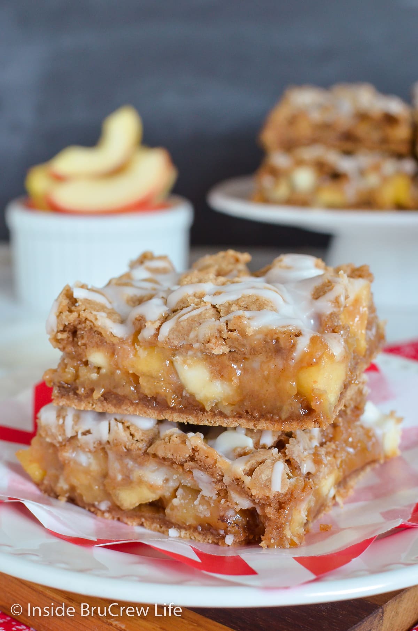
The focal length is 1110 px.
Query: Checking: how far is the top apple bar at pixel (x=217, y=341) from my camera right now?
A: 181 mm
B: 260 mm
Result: B
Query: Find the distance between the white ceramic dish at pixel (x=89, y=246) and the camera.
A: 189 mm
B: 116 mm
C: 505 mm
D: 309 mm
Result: C
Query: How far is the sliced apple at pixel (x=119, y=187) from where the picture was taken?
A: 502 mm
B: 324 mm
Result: A
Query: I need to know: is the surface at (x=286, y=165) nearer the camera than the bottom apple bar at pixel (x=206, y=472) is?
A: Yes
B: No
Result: B
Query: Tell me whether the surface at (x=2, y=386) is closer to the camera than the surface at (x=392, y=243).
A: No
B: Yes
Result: B
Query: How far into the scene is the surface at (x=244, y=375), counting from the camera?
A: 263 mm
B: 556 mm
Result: A
